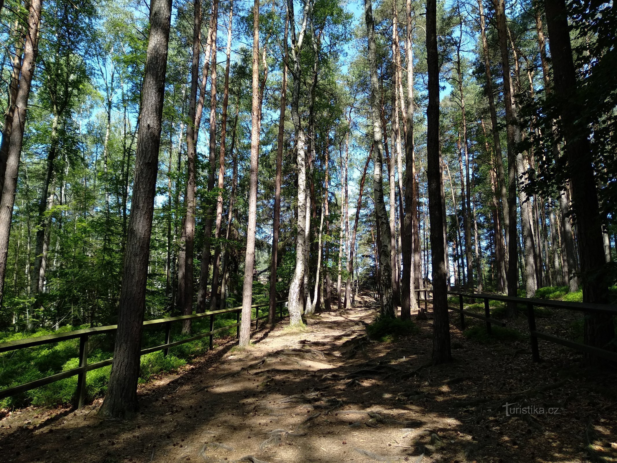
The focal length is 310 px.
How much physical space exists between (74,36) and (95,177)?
48.0ft

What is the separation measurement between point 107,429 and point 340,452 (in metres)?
2.99

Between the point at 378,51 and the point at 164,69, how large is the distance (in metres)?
15.5

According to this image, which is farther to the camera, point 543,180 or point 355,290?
point 355,290

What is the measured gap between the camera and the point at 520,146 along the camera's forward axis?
534 cm

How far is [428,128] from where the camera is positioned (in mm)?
6234

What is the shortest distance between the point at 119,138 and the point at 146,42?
21153 millimetres

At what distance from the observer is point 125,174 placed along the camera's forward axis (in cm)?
1209

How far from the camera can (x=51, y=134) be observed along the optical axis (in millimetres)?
14102

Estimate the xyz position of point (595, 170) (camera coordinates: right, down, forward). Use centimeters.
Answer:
(433, -93, 468)

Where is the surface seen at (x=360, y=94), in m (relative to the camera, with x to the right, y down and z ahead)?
(3.62, -9.59, 21.69)

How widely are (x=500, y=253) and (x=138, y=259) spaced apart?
80.2 ft

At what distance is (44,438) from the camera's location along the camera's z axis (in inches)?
146

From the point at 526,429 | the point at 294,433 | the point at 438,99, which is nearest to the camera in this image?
the point at 526,429

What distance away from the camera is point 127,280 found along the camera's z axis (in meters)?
4.58

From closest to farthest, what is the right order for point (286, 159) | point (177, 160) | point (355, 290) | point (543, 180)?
1. point (543, 180)
2. point (286, 159)
3. point (177, 160)
4. point (355, 290)

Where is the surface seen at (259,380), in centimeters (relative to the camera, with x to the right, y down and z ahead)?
(-101, 309, 643)

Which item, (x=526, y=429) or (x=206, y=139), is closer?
(x=526, y=429)

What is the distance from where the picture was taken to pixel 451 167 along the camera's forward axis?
32688 mm

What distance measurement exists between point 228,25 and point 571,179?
60.2 feet

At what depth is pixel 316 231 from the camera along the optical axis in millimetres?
21203

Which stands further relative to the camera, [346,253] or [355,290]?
[355,290]

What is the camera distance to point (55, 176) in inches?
683
